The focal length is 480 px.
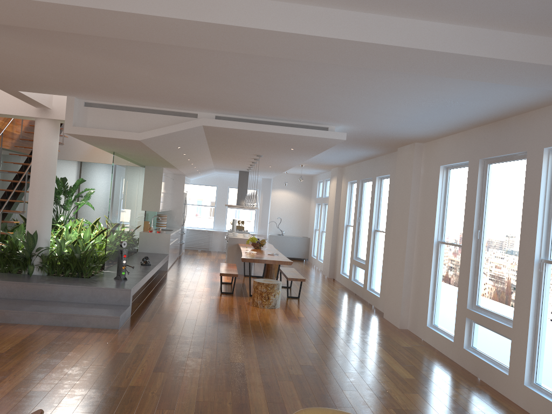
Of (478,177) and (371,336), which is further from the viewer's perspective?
(371,336)

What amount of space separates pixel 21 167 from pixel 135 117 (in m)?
4.19

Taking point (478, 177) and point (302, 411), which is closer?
point (302, 411)

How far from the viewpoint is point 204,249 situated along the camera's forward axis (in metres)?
15.7

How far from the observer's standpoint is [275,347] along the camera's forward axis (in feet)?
18.0

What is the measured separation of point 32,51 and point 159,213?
30.4 feet

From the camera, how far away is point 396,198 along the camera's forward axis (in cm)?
748

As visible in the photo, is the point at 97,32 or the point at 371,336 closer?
the point at 97,32

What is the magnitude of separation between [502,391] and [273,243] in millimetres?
10653

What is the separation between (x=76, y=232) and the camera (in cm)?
795

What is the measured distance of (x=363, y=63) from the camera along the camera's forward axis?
326 cm

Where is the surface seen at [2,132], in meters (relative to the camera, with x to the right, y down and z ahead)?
(-4.89, -1.33, 8.54)

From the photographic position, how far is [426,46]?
2887 mm

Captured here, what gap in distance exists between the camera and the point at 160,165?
1002 cm

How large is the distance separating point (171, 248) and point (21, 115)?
5032 mm

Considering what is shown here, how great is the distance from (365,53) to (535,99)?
1.94 m

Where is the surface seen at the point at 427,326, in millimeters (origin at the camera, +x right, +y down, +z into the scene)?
(1997, 1578, 6290)

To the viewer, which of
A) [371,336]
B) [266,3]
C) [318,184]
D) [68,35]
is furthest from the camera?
[318,184]

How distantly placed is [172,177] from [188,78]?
8.39 m

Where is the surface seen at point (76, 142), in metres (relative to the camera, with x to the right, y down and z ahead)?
(-4.54, -1.48, 10.89)

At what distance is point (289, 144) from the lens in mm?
6947

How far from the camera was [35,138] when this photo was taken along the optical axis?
6759 millimetres

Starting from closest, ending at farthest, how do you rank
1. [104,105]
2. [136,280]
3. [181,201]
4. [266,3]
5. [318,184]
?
1. [266,3]
2. [104,105]
3. [136,280]
4. [181,201]
5. [318,184]
